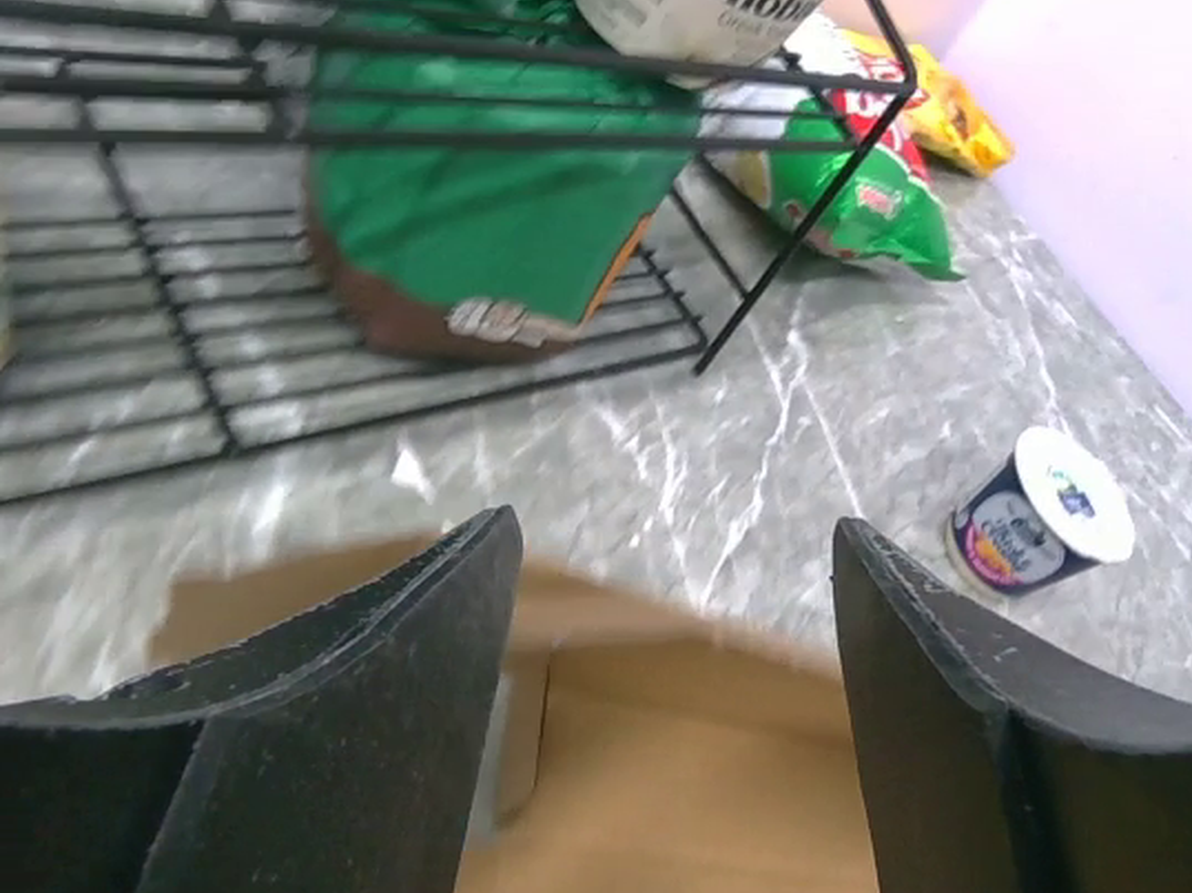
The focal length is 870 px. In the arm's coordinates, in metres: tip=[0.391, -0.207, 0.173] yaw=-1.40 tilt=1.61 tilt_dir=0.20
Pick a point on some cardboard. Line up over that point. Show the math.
Cardboard: pixel (676, 801)
Going straight down, the gripper lands at: (432, 809)
Gap right in the image ≈ 0.080 m
Gap up in the image ≈ 0.018 m
Image right, in the arm's axes = (cos(yaw), sin(yaw)) = (cos(-1.40), sin(-1.40)) = (0.170, -0.985)
Image up, in the arm's axes = (-sin(yaw), cos(yaw)) = (0.985, 0.170)
Move = gap right × image right + gap up × image up = 0.080 × (0.170, -0.985) + 0.018 × (0.985, 0.170) = (0.031, -0.076) m
Target = tip + move = (0.391, -0.207) + (0.031, -0.076) = (0.422, -0.283) m
Length of the move = √(0.031² + (-0.076)²) = 0.082 m
Lined up before moving (within 0.02 m)? 0.082 ≥ 0.02, so no
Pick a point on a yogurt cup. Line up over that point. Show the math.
Yogurt cup: pixel (1051, 519)
Going straight down, the gripper lands at: (432, 809)
Gap right in the image ≈ 0.226 m
Gap up in the image ≈ 0.145 m
Image right, in the arm's axes = (cos(yaw), sin(yaw)) = (cos(-1.40), sin(-1.40)) = (0.170, -0.985)
Image up, in the arm's axes = (-sin(yaw), cos(yaw)) = (0.985, 0.170)
Move = gap right × image right + gap up × image up = 0.226 × (0.170, -0.985) + 0.145 × (0.985, 0.170) = (0.181, -0.198) m
Target = tip + move = (0.391, -0.207) + (0.181, -0.198) = (0.572, -0.405) m
Length of the move = √(0.181² + (-0.198)²) = 0.268 m
Lined up before moving (within 0.02 m)? 0.268 ≥ 0.02, so no
